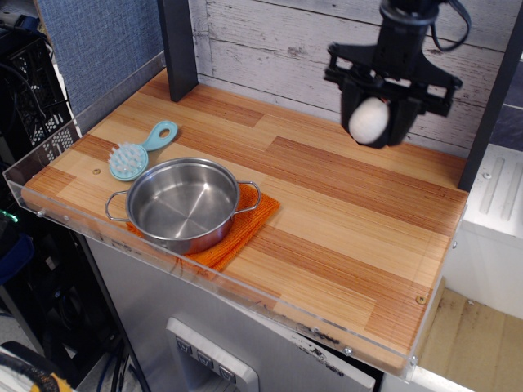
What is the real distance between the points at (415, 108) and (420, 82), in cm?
1.9
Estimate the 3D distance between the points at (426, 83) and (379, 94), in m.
0.039
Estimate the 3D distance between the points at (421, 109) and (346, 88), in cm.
5.9
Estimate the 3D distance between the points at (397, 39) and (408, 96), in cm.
4.8
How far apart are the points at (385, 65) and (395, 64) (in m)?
0.008
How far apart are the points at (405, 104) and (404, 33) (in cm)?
5.5
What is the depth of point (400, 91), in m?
0.384
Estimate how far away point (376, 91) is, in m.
0.392
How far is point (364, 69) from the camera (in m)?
0.400
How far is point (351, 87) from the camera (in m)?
0.389
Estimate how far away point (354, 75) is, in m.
0.388
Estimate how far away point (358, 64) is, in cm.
39.2
